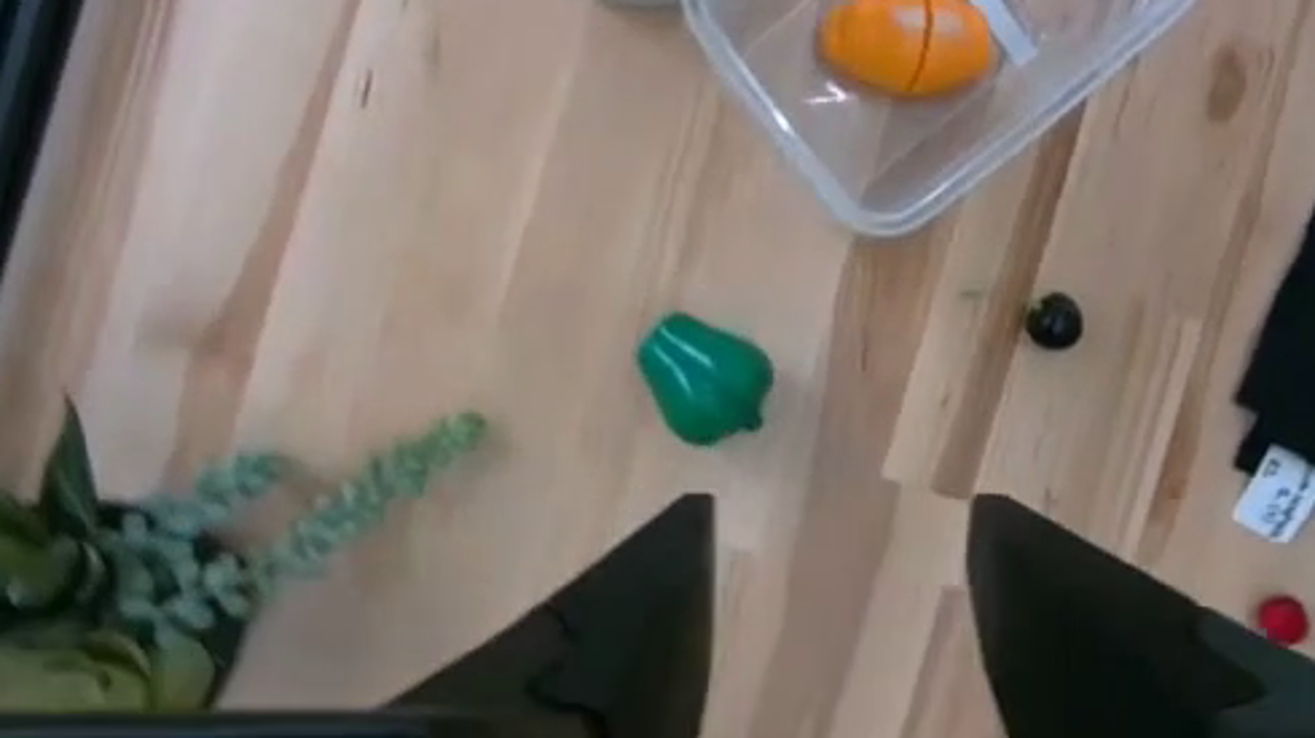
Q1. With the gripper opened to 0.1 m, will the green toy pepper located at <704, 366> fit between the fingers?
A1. yes

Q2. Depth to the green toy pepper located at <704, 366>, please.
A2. Somewhere near 34.2 cm.

